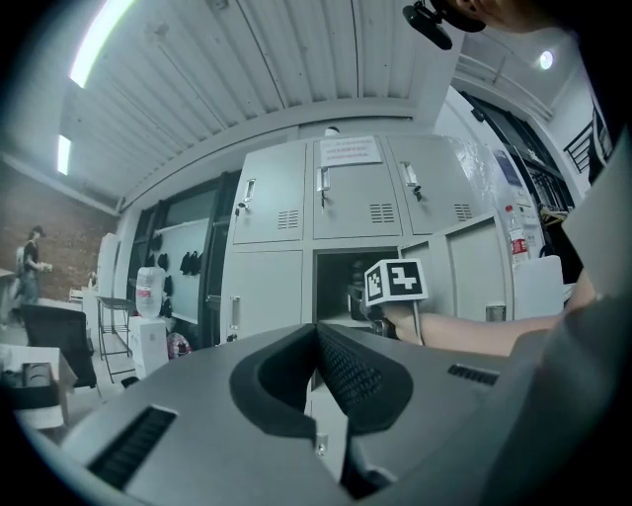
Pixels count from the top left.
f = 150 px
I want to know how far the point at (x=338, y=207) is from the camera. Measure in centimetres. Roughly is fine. Estimated at 46 cm.
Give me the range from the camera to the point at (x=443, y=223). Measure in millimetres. It's about 382 mm away.
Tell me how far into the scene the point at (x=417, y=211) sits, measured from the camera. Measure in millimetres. 407 mm.
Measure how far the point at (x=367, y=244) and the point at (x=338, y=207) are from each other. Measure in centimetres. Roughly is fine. approx 15 cm
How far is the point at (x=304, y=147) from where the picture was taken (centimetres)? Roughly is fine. About 55 cm.
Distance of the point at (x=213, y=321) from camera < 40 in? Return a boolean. false
